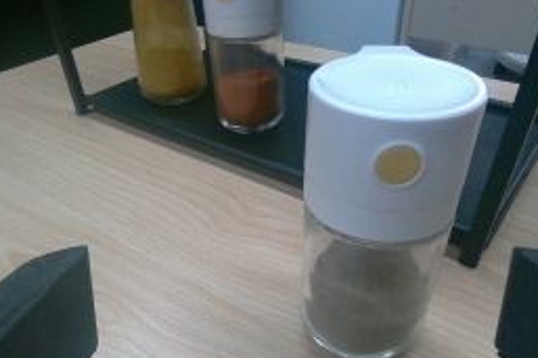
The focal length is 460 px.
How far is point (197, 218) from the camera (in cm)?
32.7
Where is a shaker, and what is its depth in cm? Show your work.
Location: (386, 204)
Endpoints: (304, 183), (451, 224)
Size in pixels = sqrt((451 - 304)**2 + (224 - 183)**2) = 153 px
Physical size ~ 5.7 cm
Distance from the camera = focal length * physical size / size in pixels = 460 * 5.7 / 153 = 17.1 cm
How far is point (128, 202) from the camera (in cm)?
34.8
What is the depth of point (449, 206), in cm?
16.5
